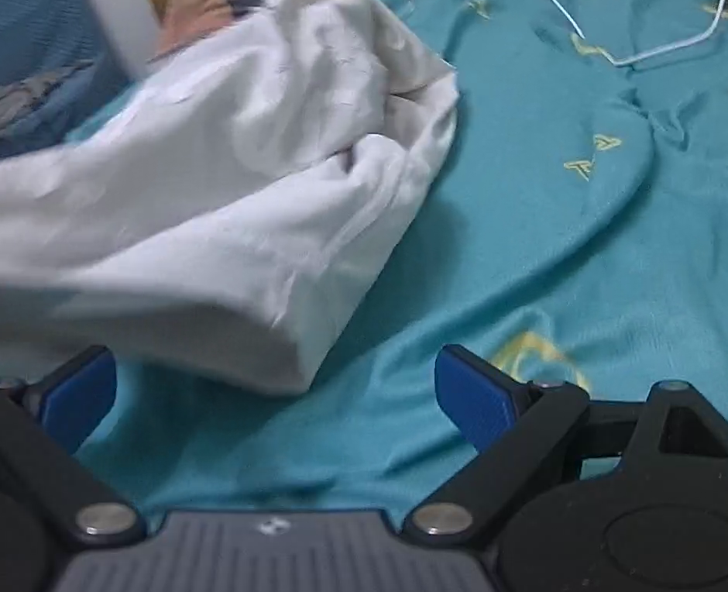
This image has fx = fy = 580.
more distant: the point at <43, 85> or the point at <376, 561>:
point at <43, 85>
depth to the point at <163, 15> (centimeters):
101
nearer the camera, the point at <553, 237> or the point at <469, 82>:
point at <553, 237>
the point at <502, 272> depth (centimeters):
27
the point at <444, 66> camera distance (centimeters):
40
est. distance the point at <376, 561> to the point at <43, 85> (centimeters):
117
